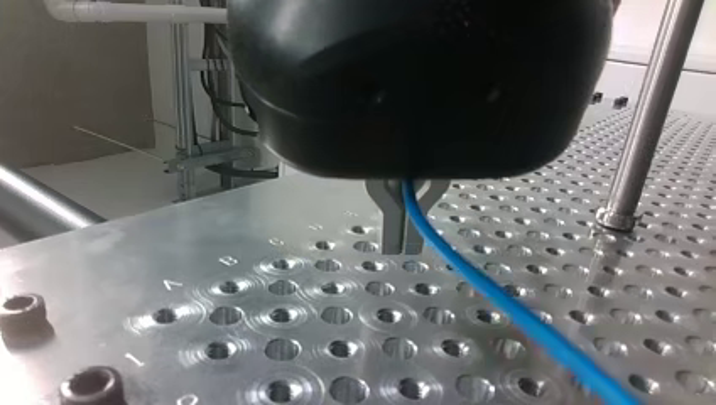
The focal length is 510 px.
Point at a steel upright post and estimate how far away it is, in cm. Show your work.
Location: (647, 118)
Edges: (636, 108), (666, 117)
Apparent span = √((666 − 636)² + (117 − 108)²) = 31 px
Physical span ≈ 1.2 cm
Depth = focal length × physical span ÷ apparent span = 510 × 1.2 ÷ 31 = 19.7 cm
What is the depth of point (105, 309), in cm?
12.8
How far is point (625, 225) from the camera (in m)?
0.216
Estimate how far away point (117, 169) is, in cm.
218.7
